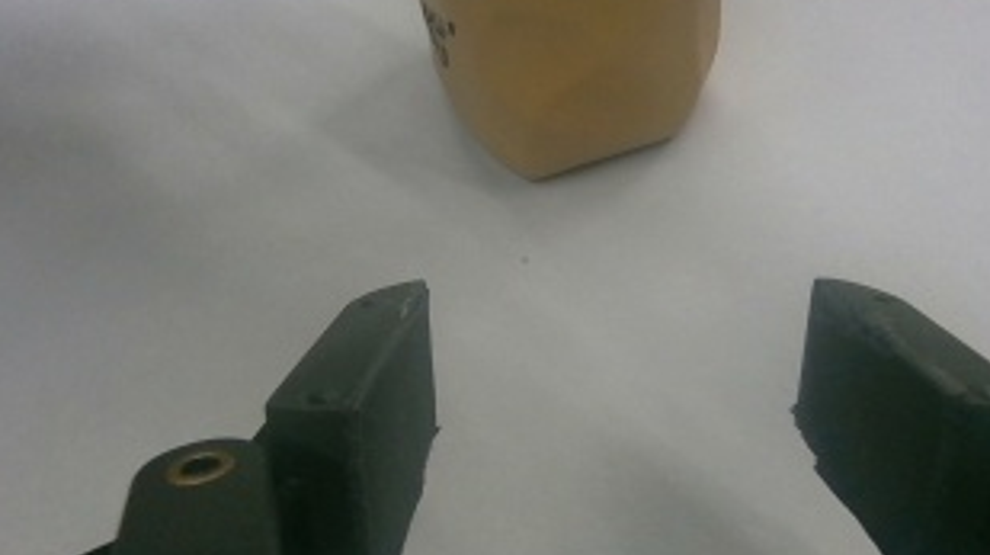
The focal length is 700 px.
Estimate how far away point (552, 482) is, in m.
0.137
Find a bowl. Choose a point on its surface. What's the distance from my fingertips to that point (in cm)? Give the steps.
Where the fingertips would meet: at (624, 377), depth ≈ 11.2 cm
Bowl: at (571, 56), depth ≈ 14.9 cm
Forward = object depth − fingertip depth = 14.9 − 11.2 = 3.7 cm
Right of the fingertips ≈ -0.8 cm
Down from the fingertips ≈ -6.7 cm
Total distance = √(forward² + right² + down²) = √(3.7² + (-0.8)² + (-6.7)²) = 7.7 cm
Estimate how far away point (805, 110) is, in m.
0.192
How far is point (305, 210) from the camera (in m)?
0.180
